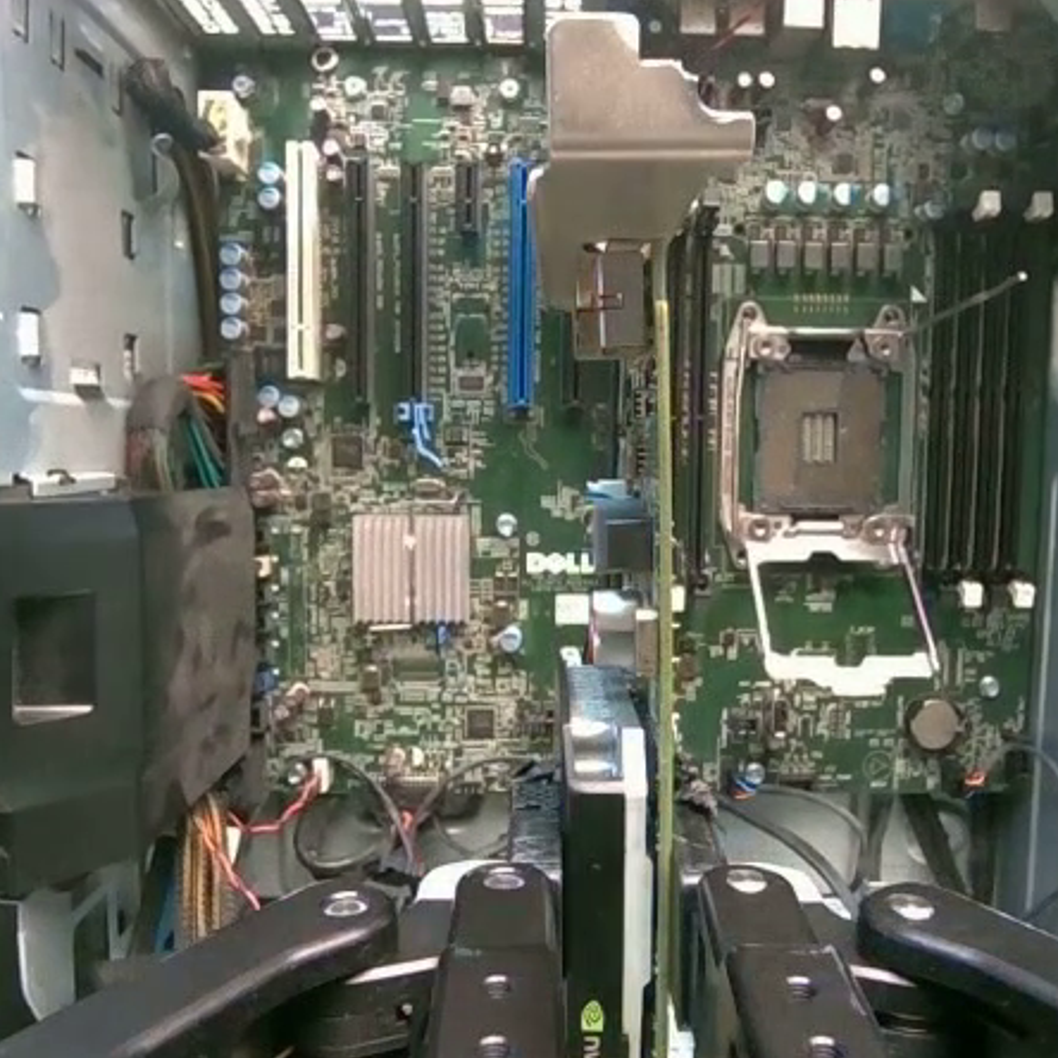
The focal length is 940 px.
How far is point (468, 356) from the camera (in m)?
0.357
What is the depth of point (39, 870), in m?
0.233
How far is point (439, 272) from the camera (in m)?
0.356
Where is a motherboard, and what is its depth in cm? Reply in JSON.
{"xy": [494, 701], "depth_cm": 36.9}
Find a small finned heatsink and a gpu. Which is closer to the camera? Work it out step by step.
Small finned heatsink: pixel (411, 568), depth ≈ 35.8 cm
Gpu: pixel (611, 818), depth ≈ 12.0 cm
Compare the depths: 12.0 < 35.8
Answer: gpu
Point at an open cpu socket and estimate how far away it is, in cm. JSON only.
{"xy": [825, 442], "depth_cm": 36.4}
